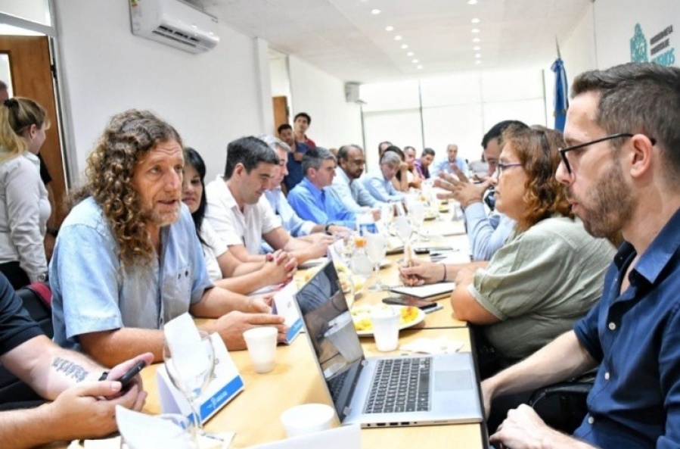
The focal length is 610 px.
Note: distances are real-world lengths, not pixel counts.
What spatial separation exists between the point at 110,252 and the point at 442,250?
6.03ft

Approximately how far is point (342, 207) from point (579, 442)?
456cm

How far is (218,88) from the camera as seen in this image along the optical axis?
22.4 feet

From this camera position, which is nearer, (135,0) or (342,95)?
(135,0)

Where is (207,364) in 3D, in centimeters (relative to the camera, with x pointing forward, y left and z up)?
(112, 24, -26)

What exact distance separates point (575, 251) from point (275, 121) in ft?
27.1

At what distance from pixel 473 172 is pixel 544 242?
1057 cm

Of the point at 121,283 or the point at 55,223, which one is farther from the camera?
the point at 55,223

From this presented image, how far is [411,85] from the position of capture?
16.1m

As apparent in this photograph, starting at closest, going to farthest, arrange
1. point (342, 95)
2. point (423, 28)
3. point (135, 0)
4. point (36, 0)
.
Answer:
point (36, 0)
point (135, 0)
point (423, 28)
point (342, 95)

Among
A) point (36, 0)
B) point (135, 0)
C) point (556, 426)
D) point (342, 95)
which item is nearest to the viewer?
point (556, 426)

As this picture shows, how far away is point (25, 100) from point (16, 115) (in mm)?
159

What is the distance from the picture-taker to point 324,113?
39.5ft

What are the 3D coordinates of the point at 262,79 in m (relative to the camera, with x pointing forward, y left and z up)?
(8.04, 1.02, 1.90)

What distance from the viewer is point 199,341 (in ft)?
3.69

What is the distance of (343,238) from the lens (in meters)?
2.53

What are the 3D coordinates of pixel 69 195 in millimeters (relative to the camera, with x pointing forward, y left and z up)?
(1952, 862, 92)

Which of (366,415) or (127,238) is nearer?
(366,415)

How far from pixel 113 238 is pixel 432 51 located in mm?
9644

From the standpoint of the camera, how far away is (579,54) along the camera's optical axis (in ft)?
31.2

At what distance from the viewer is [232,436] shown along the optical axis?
1178 millimetres

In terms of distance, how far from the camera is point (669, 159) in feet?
3.66

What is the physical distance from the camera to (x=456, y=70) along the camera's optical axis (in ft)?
45.6
